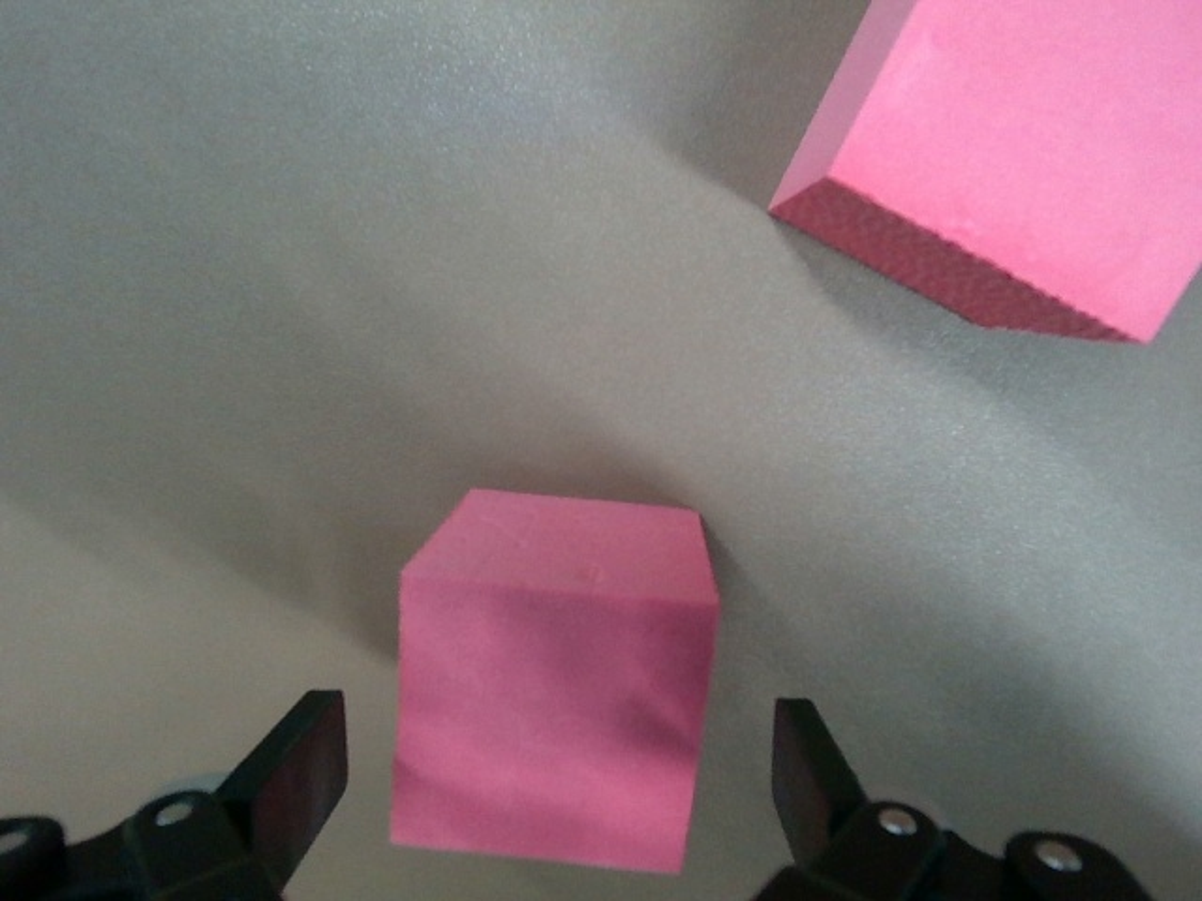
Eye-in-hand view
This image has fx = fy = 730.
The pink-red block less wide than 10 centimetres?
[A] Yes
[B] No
[A] Yes
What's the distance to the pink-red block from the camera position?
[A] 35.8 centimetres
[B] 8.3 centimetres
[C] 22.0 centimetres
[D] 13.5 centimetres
[D] 13.5 centimetres
